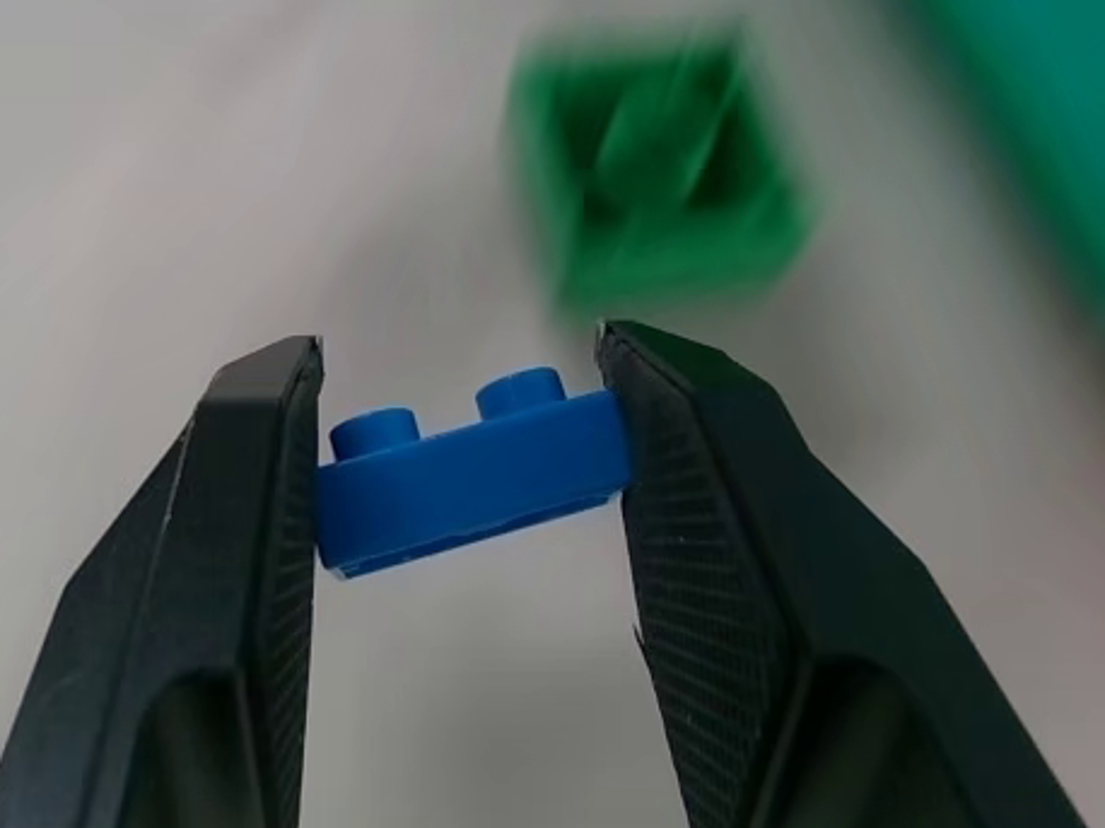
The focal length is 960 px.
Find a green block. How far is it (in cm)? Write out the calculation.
Pixel: (657, 177)
Edge pixels: (523, 181), (777, 148)
Apparent size = √((777 - 523)² + (181 - 148)²) = 256 px
Real size ≈ 3.8 cm
Depth = focal length × real size / apparent size = 960 × 3.8 / 256 = 14.2 cm
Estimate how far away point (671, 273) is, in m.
0.138
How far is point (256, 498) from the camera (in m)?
0.068
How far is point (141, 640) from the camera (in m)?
0.060
